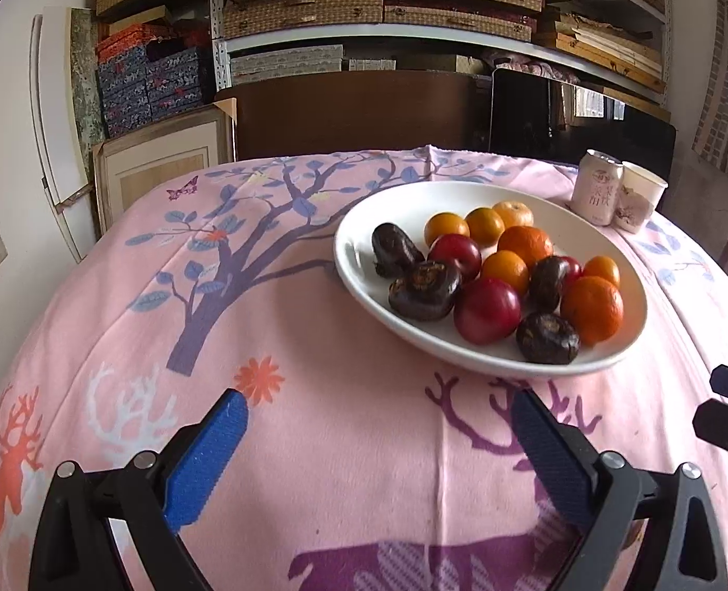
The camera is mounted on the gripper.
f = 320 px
Query: How far apart, point to point, are the surface at (334, 28) and the surface at (177, 175)?
A: 456 mm B: 733 mm C: 1179 mm
Result: B: 733 mm
Query: How far apart, point to point, are the surface at (321, 270) and the surface at (547, 461)?
A: 216 mm B: 427 mm
Result: A: 216 mm
Query: How far apart, point to point, are the surface at (627, 306) and the surface at (469, 37)?
A: 741 mm B: 1102 mm
Result: B: 1102 mm
Query: The surface at (627, 306) closer than the surface at (334, 28)?
A: Yes B: No
Result: A: Yes
Query: What's the range from the camera to the surface at (469, 37)?
A: 477 mm B: 1362 mm C: 282 mm D: 806 mm
Result: D: 806 mm
Query: Need to know the nearer one: the surface at (177, 175) or the surface at (547, 461).
A: the surface at (547, 461) B: the surface at (177, 175)
Result: A: the surface at (547, 461)
Query: camera-to-surface at (321, 270) minus camera-to-surface at (542, 264)?
A: 34 mm B: 70 mm C: 146 mm
Result: B: 70 mm
